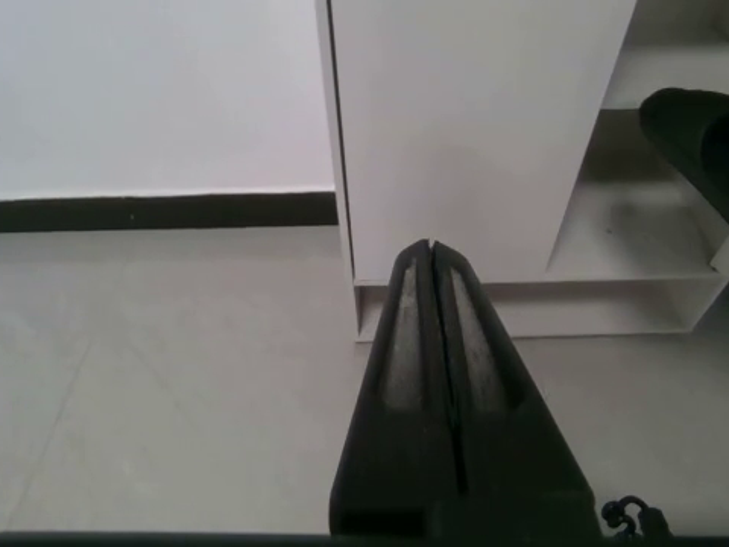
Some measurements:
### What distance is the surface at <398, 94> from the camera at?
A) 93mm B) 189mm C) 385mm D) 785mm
C

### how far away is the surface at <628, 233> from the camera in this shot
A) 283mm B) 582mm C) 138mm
B

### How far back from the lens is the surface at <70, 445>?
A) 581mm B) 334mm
A

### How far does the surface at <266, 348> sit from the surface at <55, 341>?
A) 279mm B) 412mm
A

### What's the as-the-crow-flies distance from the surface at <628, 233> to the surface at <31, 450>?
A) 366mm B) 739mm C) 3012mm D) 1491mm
B

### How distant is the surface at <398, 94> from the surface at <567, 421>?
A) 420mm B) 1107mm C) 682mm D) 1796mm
A

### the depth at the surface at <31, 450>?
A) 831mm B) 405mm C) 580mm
C

